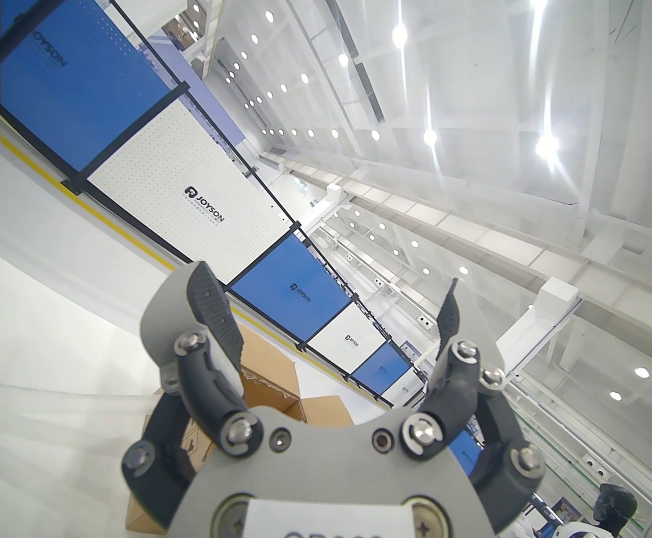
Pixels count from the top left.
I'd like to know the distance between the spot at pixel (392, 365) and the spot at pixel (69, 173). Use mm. 5322 mm.
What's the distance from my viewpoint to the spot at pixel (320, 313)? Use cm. 348.8 cm.
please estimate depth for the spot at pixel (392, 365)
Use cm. 496.9 cm.
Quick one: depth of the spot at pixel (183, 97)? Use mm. 1797 mm.
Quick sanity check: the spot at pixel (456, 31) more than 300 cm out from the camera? Yes.
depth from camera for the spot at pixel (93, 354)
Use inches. 17.2 in.
